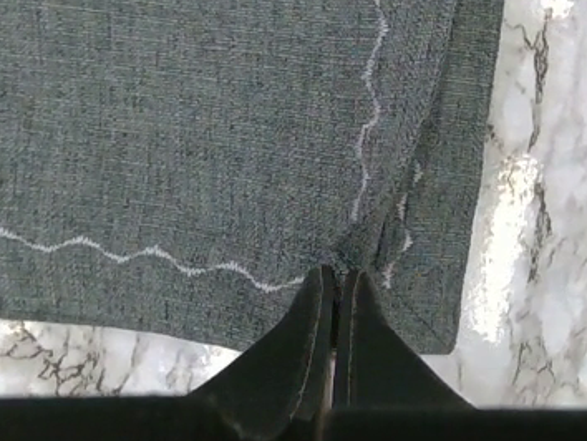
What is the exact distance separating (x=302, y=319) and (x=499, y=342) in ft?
0.348

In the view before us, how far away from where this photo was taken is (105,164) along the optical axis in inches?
7.54

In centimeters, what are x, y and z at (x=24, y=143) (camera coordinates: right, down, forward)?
(-7.6, -2.2, 19.3)

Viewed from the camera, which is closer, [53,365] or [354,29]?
[354,29]

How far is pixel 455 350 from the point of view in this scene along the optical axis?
7.79 inches

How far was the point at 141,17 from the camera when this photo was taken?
0.183 metres

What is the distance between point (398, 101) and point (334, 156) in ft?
0.078

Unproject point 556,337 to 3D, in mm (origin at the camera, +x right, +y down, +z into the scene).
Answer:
(81, 36, 193)

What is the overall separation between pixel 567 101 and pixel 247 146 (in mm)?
93

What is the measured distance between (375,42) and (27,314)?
0.130 meters

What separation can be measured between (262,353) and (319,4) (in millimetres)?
113

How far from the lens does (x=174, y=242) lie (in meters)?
0.193

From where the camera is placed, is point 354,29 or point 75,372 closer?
point 354,29

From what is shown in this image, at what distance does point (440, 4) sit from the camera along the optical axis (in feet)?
0.568

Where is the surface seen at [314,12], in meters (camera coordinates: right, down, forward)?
(0.006, -0.057, 0.177)

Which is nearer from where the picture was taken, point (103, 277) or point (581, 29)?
point (581, 29)

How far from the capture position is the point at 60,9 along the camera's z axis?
18.5cm

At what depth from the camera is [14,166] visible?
194mm

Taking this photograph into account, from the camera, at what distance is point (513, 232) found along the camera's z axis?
18.9cm

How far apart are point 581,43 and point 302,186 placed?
0.295 ft

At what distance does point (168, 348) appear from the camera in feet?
0.680
